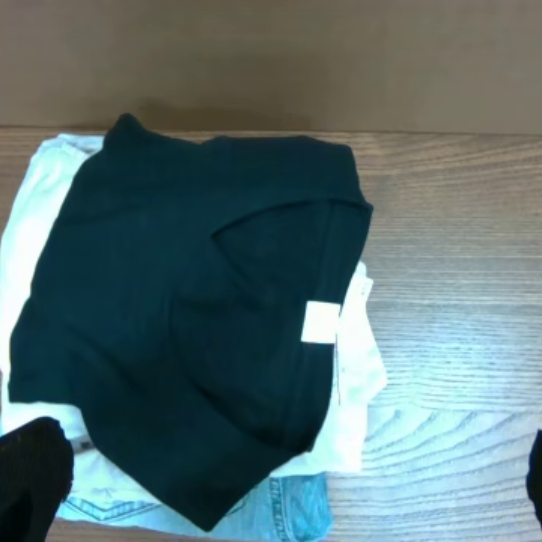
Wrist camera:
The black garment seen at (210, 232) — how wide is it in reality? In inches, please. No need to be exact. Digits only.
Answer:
8
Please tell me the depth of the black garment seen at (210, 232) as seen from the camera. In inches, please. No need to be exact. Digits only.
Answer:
13
